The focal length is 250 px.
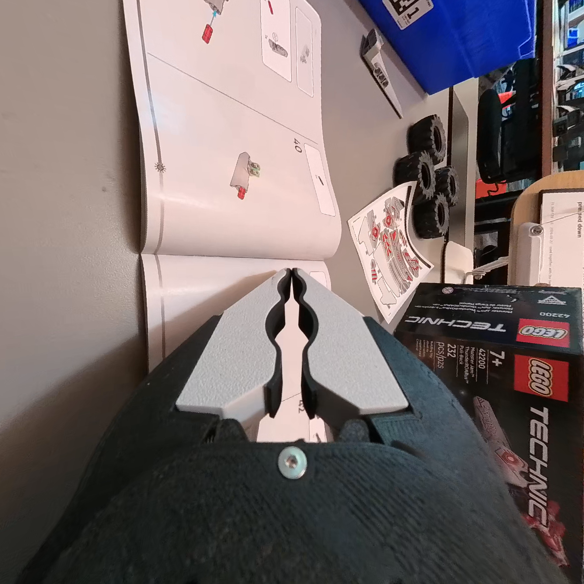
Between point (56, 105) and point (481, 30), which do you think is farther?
point (481, 30)

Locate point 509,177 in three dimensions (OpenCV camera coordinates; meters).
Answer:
(1.571, -0.826, 1.771)

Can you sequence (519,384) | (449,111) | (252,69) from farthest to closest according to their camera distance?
(449,111) → (519,384) → (252,69)

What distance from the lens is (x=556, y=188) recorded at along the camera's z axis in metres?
0.291

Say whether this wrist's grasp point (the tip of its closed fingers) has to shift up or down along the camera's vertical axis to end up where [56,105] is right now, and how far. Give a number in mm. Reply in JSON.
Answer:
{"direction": "up", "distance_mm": 57}

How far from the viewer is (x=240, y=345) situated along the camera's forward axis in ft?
0.268

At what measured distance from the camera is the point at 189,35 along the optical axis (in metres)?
0.124

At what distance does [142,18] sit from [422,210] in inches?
11.75

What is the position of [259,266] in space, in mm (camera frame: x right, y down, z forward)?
(-20, -16, 152)

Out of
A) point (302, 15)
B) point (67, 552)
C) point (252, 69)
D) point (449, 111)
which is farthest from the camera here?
point (449, 111)

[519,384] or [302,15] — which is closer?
[302,15]

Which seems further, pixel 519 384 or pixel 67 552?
pixel 519 384

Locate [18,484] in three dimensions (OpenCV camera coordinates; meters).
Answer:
(-0.099, 0.069, 0.089)

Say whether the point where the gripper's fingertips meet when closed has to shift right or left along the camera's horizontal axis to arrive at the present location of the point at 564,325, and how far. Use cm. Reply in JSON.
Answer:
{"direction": "right", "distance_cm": 22.4}

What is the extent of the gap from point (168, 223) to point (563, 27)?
6.777 metres

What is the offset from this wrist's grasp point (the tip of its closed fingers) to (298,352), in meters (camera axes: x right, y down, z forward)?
(0.005, 0.058, 0.025)

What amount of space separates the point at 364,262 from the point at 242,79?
167mm

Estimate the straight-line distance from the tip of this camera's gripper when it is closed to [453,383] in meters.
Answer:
0.202

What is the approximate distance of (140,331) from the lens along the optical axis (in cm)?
11.4

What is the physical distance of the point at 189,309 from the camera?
12.6 cm

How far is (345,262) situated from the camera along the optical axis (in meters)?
0.218

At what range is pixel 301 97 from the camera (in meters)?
0.177

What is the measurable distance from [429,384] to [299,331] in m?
0.112

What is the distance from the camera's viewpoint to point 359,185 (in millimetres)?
230

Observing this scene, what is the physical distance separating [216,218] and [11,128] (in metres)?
0.074

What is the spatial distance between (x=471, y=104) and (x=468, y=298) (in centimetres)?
45.9

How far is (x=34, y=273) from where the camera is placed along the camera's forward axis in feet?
0.298
